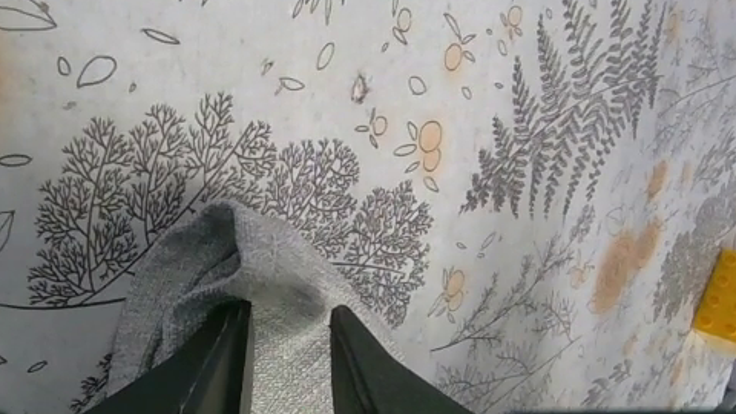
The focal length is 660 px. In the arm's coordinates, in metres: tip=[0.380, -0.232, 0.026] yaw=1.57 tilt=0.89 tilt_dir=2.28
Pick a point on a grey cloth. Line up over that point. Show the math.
Grey cloth: pixel (233, 253)
Going straight down, the gripper lands at: (265, 303)
Error right in the picture ~ -0.004 m
Error up in the picture ~ 0.011 m
Picture right, in the arm's axes = (cos(yaw), sin(yaw)) = (cos(1.57), sin(1.57)) = (0.001, 1.000)
Picture up, in the arm's axes = (-sin(yaw), cos(yaw)) = (-1.000, 0.001)
Move = error right * picture right + error up * picture up = -0.004 * (0.001, 1.000) + 0.011 * (-1.000, 0.001) = (-0.011, -0.004) m
New position = tip + move = (0.380, -0.232) + (-0.011, -0.004) = (0.369, -0.236) m
Length of the move = sqrt((-0.011)**2 + (-0.004)**2) = 0.012 m
Lined up already (within 0.02 m)? 0.012 < 0.02, so yes
